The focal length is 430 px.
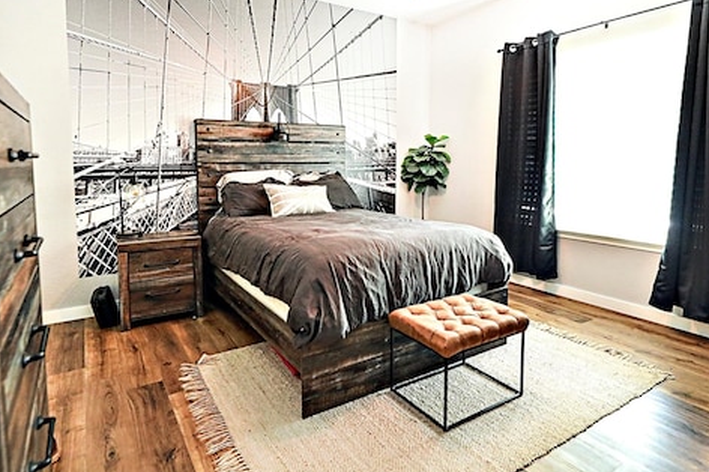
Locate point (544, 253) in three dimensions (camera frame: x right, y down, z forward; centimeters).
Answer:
(166, 14, 399)

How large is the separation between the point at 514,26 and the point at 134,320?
4.22 meters

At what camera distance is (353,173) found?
468 cm

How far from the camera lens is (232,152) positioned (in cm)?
373

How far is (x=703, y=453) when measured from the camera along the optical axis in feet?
6.46

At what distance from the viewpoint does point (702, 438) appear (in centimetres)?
207

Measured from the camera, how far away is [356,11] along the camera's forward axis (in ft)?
14.6

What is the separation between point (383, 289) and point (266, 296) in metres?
0.68

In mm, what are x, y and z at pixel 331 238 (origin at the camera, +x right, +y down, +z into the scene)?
(-140, 9, 2390)

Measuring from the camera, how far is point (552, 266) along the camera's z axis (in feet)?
13.1

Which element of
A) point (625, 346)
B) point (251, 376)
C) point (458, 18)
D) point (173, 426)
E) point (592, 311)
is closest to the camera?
point (173, 426)

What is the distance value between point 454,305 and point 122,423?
173cm

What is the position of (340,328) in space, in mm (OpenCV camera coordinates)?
(-77, 432, 2045)

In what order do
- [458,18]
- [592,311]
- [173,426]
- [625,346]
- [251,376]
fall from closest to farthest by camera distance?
[173,426], [251,376], [625,346], [592,311], [458,18]

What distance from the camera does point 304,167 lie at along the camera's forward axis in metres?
4.19

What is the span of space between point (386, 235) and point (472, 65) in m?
2.91

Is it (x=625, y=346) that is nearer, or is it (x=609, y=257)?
(x=625, y=346)

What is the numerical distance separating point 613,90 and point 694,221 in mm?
1179

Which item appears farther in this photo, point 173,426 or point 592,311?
point 592,311

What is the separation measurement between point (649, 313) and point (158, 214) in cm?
392

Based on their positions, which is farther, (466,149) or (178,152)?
(466,149)

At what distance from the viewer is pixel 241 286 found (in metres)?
2.81

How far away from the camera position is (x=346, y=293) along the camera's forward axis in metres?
2.09
